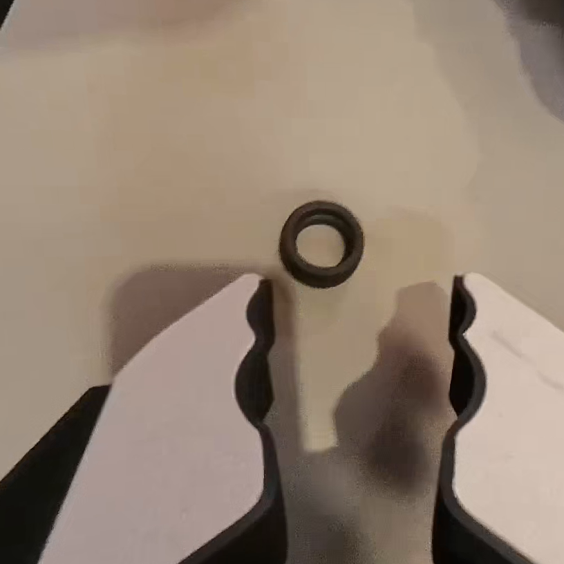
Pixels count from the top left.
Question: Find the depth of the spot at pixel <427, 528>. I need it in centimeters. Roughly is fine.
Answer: Approximately 14 centimeters.

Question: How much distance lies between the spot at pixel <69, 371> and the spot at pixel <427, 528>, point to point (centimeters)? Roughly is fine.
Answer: Close to 10 centimeters.

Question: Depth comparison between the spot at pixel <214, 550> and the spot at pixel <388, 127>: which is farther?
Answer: That would be the spot at pixel <388, 127>.

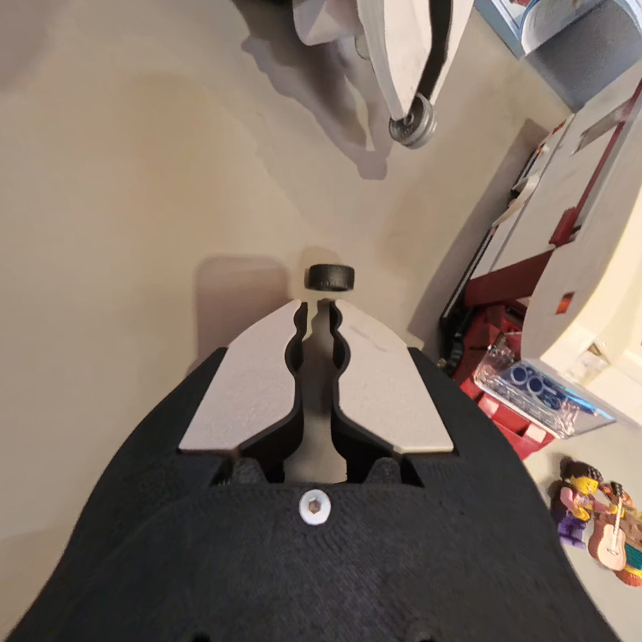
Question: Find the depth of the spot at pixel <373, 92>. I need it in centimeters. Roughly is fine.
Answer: Approximately 17 centimeters.

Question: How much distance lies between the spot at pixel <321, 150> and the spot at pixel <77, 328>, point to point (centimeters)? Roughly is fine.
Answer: Close to 16 centimeters.

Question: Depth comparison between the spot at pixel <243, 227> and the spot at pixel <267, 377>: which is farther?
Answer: That would be the spot at pixel <243, 227>.

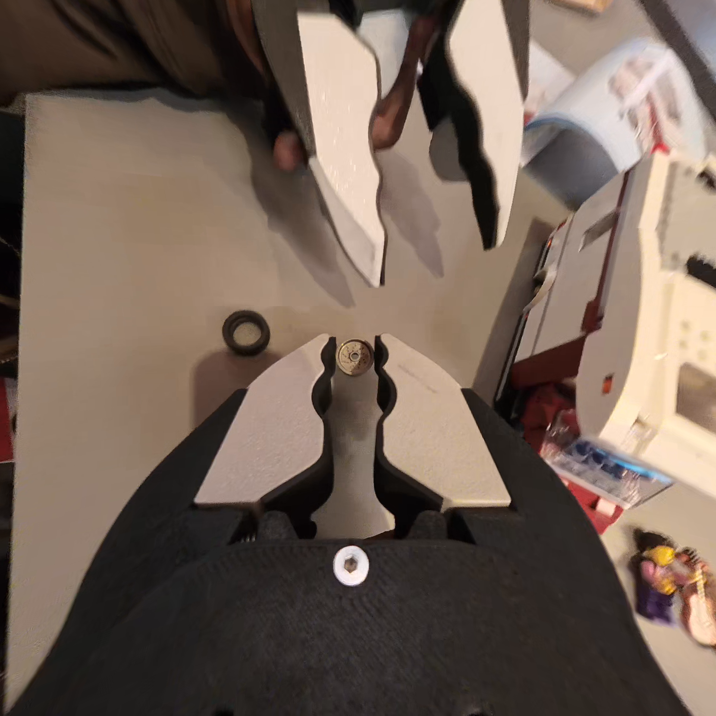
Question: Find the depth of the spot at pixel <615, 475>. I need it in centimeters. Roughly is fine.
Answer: Approximately 13 centimeters.

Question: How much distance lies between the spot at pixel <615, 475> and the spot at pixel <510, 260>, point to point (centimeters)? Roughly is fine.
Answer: Close to 14 centimeters.

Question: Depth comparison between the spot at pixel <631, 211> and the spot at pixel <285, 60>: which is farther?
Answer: That would be the spot at pixel <631, 211>.

